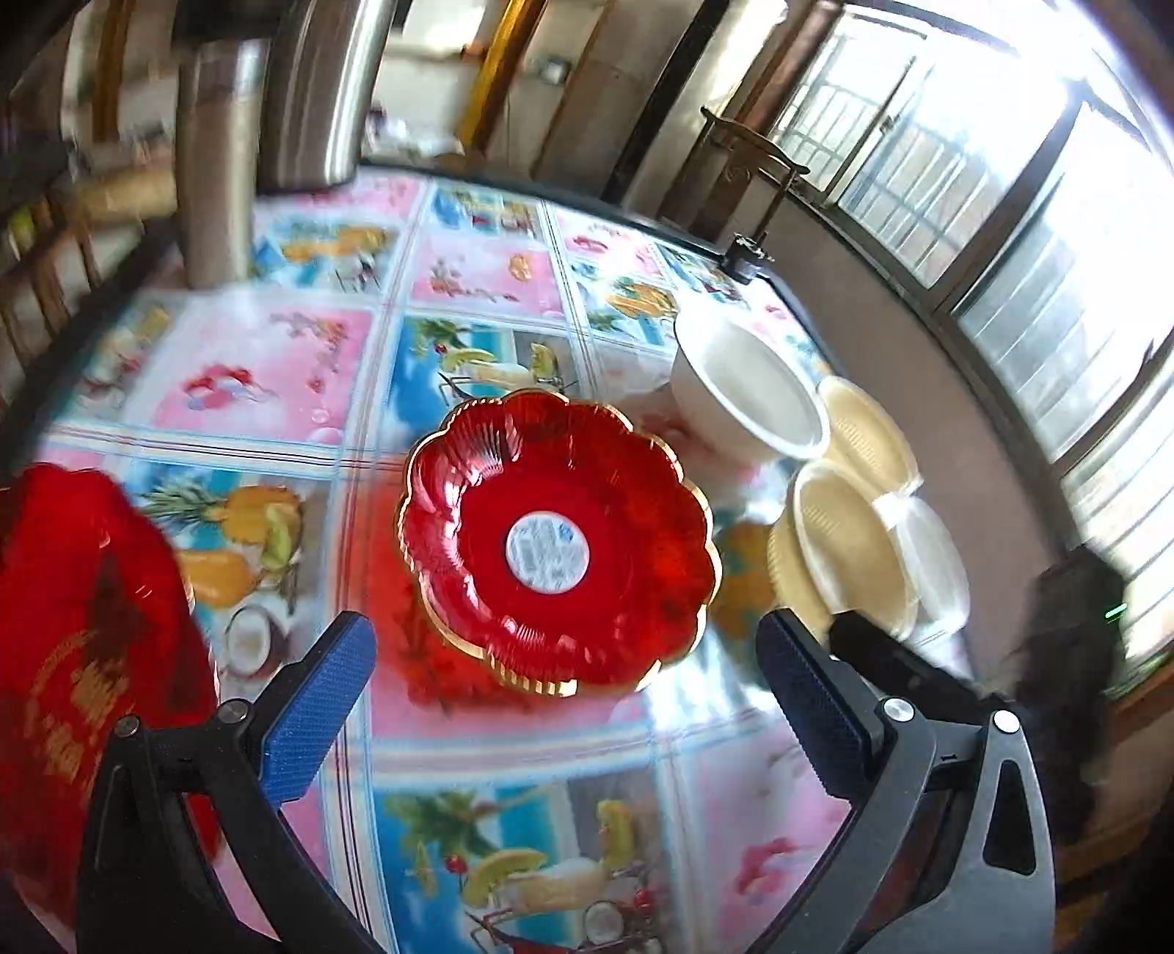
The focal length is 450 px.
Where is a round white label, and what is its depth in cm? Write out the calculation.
Location: (558, 544)
Opposite edges: (516, 522), (577, 584)
Size in the image = sqrt((577 - 516)^2 + (584 - 522)^2) = 87 px
Physical size: about 4.7 cm
Distance = focal length * physical size / size in the image = 450 * 4.7 / 87 = 24.3 cm
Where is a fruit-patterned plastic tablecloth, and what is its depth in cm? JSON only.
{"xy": [279, 368], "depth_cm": 24.6}
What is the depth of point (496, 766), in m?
0.17
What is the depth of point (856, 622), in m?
0.13
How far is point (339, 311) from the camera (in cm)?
29.1
